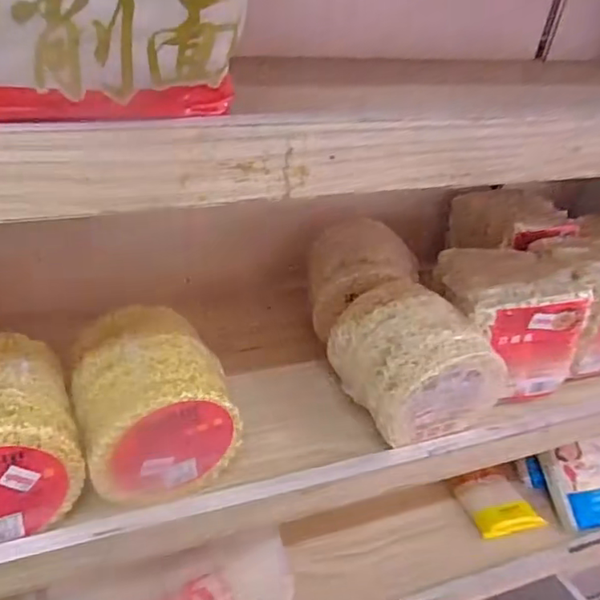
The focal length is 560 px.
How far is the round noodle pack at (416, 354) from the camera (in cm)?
51.4
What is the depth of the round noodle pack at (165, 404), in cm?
44.9
